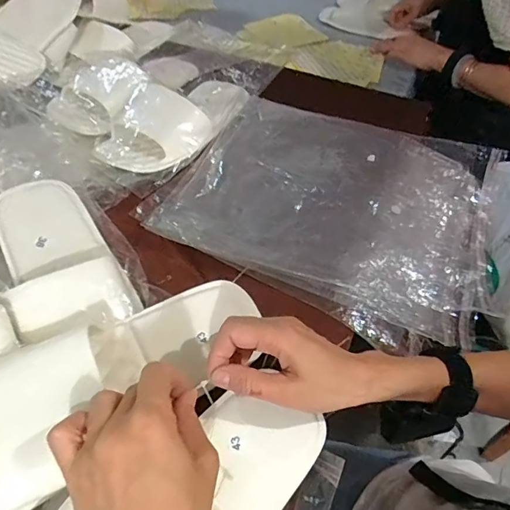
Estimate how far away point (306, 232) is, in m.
0.50
